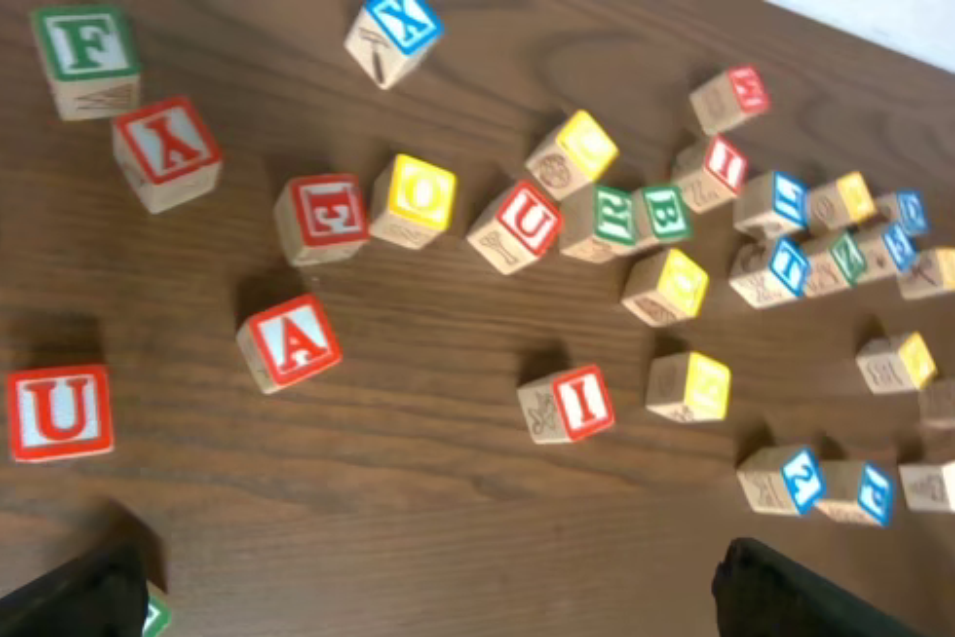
To grasp the cube at pixel <59, 396>, the jaws have to slide left.
The axial distance from the jaws to the yellow block at pixel <423, 184> is 21.8 centimetres.
